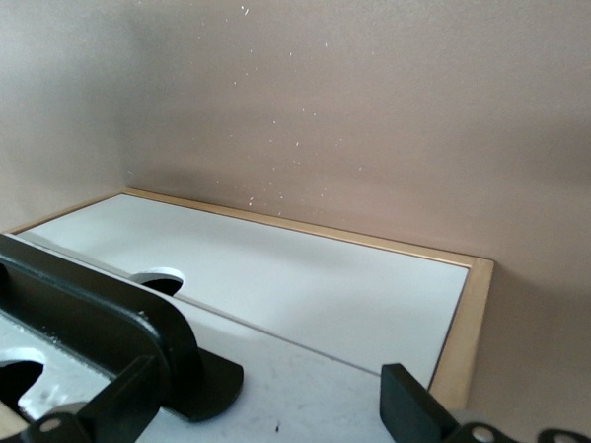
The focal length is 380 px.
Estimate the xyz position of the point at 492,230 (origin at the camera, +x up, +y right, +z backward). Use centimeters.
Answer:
(-0.6, 12.6, -24.1)

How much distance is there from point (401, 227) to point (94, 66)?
33.3cm

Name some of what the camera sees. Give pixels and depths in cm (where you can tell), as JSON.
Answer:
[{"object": "handle", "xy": [93, 305]}, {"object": "panel", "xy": [309, 390], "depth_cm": 16.9}]

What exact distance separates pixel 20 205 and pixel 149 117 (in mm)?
355

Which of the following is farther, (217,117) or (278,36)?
(217,117)

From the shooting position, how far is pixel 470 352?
196 mm

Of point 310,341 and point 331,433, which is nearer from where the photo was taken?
point 331,433

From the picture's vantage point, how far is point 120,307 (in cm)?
15.7

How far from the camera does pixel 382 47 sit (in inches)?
9.19

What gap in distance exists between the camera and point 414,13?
0.712 feet

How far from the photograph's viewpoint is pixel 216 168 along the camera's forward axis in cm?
34.5

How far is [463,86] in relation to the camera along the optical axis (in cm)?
21.9

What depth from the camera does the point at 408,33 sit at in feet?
0.730

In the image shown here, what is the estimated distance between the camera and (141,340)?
6.96 inches

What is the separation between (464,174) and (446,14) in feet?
0.303

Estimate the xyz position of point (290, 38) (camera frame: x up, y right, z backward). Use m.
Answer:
(0.125, -0.003, -0.261)

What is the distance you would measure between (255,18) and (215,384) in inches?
9.35

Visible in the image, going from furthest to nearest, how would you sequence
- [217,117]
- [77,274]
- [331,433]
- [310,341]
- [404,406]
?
1. [217,117]
2. [310,341]
3. [77,274]
4. [331,433]
5. [404,406]
